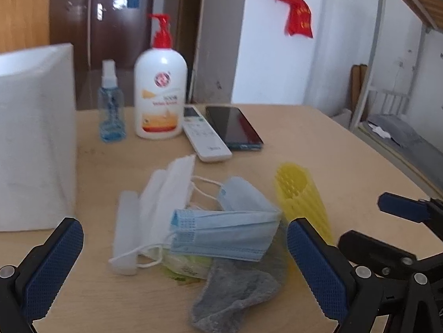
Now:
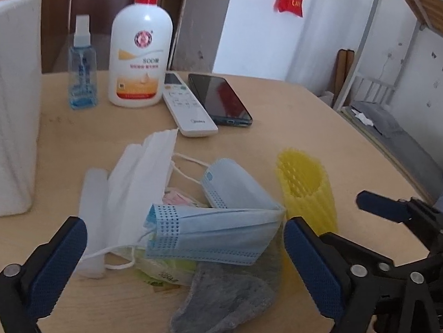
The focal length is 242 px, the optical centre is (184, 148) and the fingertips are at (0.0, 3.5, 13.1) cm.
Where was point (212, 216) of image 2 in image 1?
[221, 216]
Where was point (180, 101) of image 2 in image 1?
[198, 131]
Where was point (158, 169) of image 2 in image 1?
[180, 187]
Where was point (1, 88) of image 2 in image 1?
[55, 124]
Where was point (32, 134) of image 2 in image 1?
[73, 162]
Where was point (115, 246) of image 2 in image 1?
[144, 246]
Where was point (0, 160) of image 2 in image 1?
[52, 181]
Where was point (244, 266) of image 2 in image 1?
[252, 262]
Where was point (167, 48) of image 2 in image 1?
[183, 86]
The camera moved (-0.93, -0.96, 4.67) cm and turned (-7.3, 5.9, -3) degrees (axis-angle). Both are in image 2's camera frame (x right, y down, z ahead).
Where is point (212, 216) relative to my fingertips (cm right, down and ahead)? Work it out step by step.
Same point in image 1: (221, 216)
Lens distortion: small
Without the rotation = (221, 216) rotated by (7.3, -5.9, 3) degrees = (192, 184)
Disparity in y = 184 − 216 = -32 px
Pixels from centre = 184 − 148 = 36 px
Depth = (focal length × move down − pixels from centre × move ahead) / disparity = (242 × (-0.96) − 36 × 4.67) / (-32) = (-232.32 − 168.12) / (-32) = -400.44 / (-32) = 12.5 cm
Right of the camera = (x − centre x) × depth / focal length = (212 − 184) × 12.5 / 242 = 1.4 cm
Down from the camera = (y − centre y) × depth / focal length = (216 − 148) × 12.5 / 242 = 3.5 cm
Offset = (right, down, depth) − fingertips = (1.4, 3.5, 12.5) − (0.0, 3.5, 13.1) = (1.4, 0.0, -0.6) cm
Between the fingers? yes
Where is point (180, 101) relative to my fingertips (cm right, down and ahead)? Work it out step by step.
Same point in image 1: (198, 131)
Lens distortion: small
Without the rotation = (198, 131) rotated by (7.3, -5.9, 3) degrees = (175, 100)
Disparity in x = 175 − 180 = -5 px, too small to triangulate
Estimated depth ≈ 33.9 cm
Right of the camera = (x − centre x) × depth / focal length = (180 − 184) × 33.9 / 242 = -0.6 cm
Down from the camera = (y − centre y) × depth / focal length = (101 − 148) × 33.9 / 242 = -6.6 cm
Offset = (right, down, depth) − fingertips = (-0.6, -6.6, 33.9) − (0.0, 3.5, 13.1) = (-0.6, -10.1, 20.8) cm
Between the fingers? no
